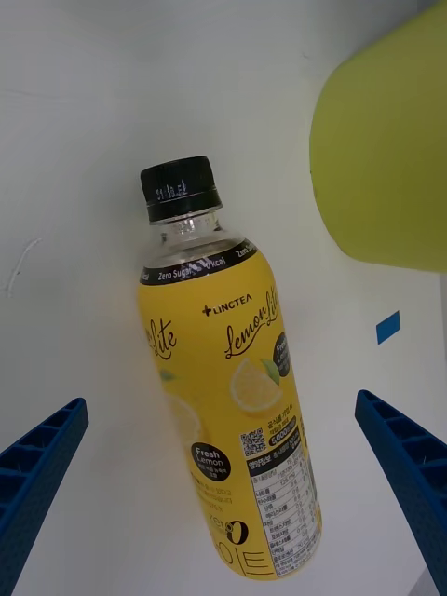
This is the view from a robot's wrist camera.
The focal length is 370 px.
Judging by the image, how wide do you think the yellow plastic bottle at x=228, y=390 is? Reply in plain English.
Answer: I'd estimate 6.0 cm.
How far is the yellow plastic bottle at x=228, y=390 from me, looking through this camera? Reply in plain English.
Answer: It's about 15.0 cm away.
